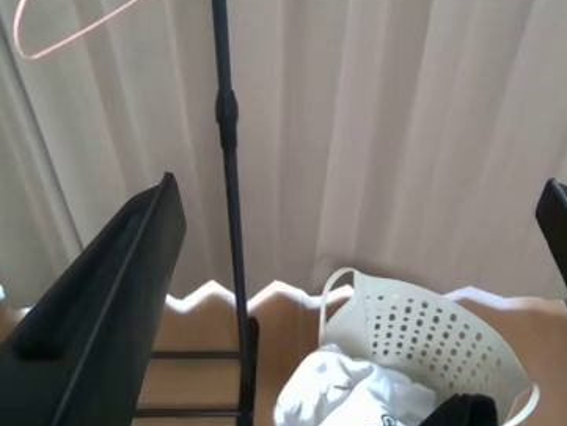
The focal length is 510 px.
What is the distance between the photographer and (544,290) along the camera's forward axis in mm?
1492

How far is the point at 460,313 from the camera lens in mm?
1126

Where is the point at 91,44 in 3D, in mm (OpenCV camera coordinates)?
(-370, -327, 1023)

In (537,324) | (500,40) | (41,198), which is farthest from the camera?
(537,324)

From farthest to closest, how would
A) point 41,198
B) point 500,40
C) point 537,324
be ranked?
point 537,324 > point 41,198 > point 500,40

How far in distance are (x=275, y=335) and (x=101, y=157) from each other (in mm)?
666

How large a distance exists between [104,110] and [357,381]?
0.77 m

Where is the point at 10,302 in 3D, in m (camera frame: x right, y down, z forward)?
(-0.758, 0.250, 1.468)

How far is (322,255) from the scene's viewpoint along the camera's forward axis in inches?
55.24

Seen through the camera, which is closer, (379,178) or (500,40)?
(500,40)

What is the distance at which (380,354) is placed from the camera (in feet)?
4.31

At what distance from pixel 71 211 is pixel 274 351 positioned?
2.089 ft

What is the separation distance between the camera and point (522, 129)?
1.10 metres

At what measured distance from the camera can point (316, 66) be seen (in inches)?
40.38

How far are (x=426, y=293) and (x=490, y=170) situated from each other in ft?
1.09

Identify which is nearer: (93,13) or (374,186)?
(93,13)

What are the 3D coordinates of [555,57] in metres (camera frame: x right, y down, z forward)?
(0.542, -0.310, 0.974)

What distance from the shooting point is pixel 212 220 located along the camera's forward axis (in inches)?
53.49

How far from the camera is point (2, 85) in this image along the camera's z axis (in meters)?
1.03

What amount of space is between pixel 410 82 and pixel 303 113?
238 millimetres

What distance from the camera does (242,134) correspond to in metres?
1.13

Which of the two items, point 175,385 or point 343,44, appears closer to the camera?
point 343,44

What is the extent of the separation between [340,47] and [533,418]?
1.06 metres
